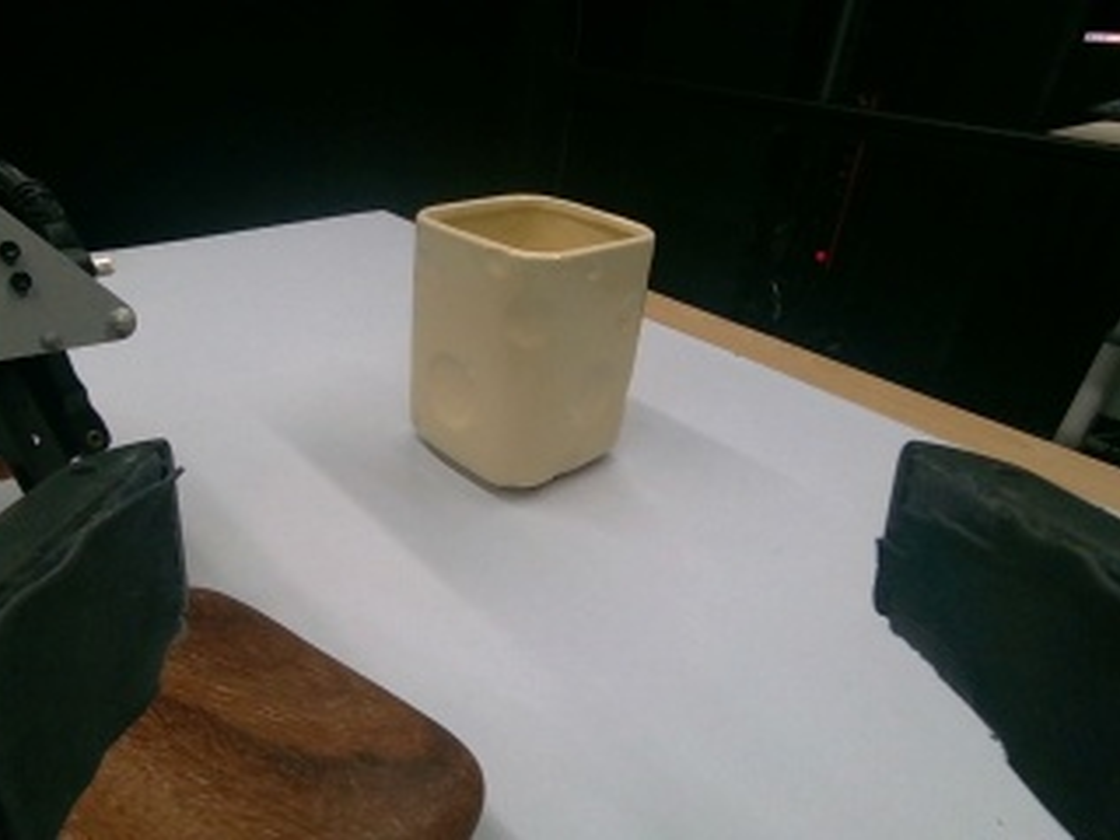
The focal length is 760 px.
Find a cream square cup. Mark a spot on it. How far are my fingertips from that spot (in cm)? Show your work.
Where the fingertips would meet: pixel (524, 464), depth ≈ 11.2 cm
Cream square cup: pixel (530, 260), depth ≈ 27.8 cm
Forward = object depth − fingertip depth = 27.8 − 11.2 = 16.6 cm
Right of the fingertips ≈ 1.5 cm
Down from the fingertips ≈ -6.5 cm
Distance = √(forward² + right² + down²) = √(16.6² + 1.5² + (-6.5)²) = 17.9 cm
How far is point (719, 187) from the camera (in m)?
1.57
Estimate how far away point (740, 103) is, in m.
1.16
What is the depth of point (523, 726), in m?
0.23
